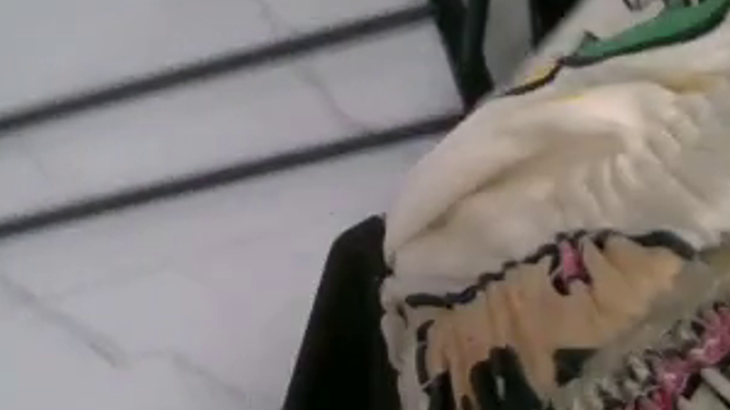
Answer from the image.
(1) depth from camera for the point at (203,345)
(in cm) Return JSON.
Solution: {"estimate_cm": 84.2}
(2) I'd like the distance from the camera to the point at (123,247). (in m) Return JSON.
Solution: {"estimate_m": 0.895}
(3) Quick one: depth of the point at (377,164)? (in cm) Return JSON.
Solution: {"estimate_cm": 94.7}
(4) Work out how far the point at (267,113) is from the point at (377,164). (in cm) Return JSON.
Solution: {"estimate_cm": 15.3}
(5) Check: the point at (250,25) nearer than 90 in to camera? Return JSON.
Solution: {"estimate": true}
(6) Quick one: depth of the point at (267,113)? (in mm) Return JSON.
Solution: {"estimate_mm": 982}
